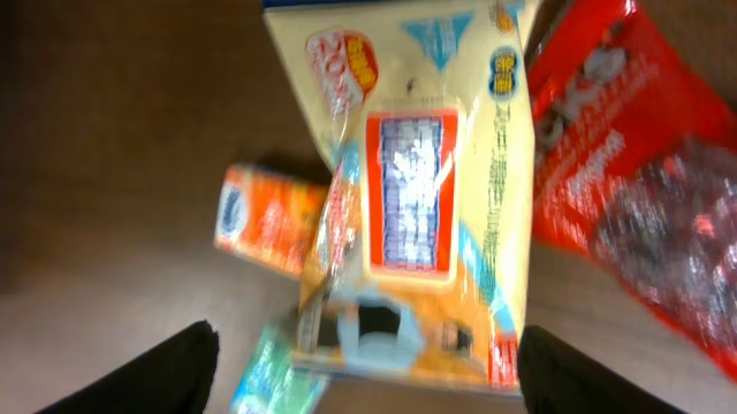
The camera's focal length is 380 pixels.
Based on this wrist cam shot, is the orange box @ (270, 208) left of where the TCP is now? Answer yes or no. Yes
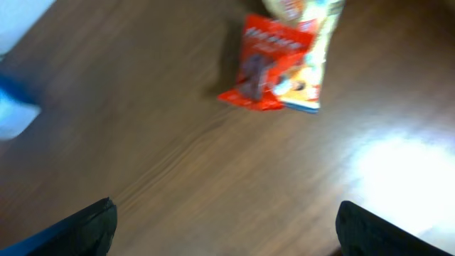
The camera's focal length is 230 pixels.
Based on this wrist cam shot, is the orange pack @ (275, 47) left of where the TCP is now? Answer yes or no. No
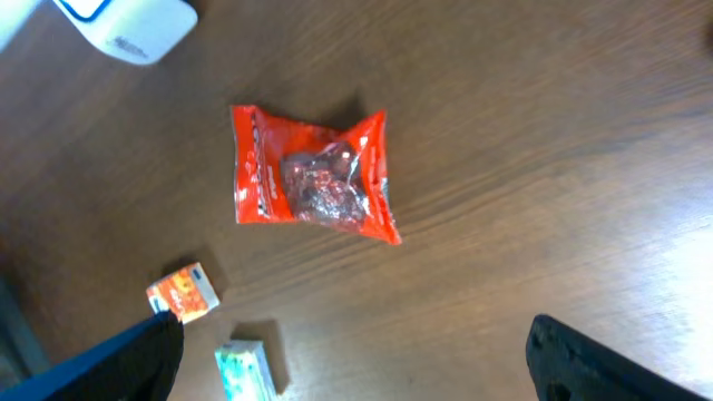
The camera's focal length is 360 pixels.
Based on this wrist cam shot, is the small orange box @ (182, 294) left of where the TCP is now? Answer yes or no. Yes
